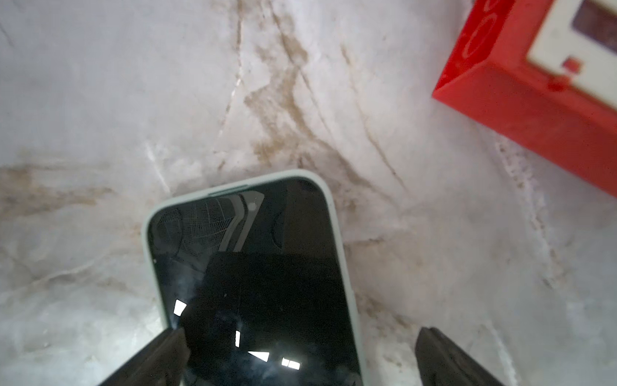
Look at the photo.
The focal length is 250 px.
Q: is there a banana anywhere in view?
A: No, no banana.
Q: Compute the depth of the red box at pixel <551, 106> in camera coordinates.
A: 7.6 cm
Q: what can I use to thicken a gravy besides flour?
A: Cornstarch mixed with cold water.
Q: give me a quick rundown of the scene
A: A phone with a dark screen and a pale green edge lies on a light marbled surface, with bright reflections on its glass. A red object with a white part is in the top right corner. Two dark gripper tips poke in at the bottom edge.
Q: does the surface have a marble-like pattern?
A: Yes, it's pale with brownish marble-style veins.
